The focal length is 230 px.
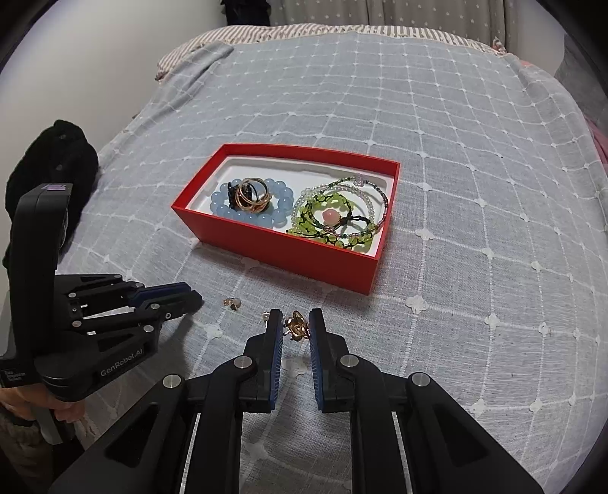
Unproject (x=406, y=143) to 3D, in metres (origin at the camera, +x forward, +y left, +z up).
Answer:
(0.273, -0.153, 0.158)

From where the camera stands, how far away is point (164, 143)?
1.371ft

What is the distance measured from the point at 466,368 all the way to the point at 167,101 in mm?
991

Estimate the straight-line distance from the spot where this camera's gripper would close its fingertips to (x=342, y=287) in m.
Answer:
0.062

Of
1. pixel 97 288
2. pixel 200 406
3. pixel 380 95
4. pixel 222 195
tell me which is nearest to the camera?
pixel 200 406

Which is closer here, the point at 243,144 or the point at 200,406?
the point at 200,406

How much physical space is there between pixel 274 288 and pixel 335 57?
71.9 cm

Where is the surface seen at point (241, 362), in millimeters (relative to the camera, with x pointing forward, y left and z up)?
(74, 19, -37)

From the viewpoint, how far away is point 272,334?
0.307 ft

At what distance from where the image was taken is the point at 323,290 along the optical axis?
7.17 inches

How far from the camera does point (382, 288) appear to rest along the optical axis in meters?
0.172

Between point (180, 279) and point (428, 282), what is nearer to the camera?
point (428, 282)

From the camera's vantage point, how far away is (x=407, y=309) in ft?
0.516

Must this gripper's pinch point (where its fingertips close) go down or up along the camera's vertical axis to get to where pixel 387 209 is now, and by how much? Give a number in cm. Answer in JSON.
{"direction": "up", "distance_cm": 6.9}

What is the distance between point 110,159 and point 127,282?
577mm

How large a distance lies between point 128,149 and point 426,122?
72.1 centimetres

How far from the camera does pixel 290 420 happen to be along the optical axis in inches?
5.08

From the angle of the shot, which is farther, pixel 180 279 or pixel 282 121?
pixel 282 121

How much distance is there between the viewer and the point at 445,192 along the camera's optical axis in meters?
0.217

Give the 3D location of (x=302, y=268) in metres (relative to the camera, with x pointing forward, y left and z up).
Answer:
(0.180, -0.004, -0.009)

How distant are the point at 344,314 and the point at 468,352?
0.103 meters

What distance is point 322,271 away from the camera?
0.168m

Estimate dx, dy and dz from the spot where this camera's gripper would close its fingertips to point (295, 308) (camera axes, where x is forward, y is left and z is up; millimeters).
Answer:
(48, 3, -4)

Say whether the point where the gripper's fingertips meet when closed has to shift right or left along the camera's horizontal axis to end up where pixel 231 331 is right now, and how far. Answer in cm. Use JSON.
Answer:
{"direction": "left", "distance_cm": 5.3}

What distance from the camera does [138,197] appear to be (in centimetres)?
31.0

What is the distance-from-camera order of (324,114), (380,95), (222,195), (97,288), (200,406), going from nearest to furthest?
1. (200,406)
2. (97,288)
3. (222,195)
4. (324,114)
5. (380,95)

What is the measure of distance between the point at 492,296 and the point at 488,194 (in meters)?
0.140
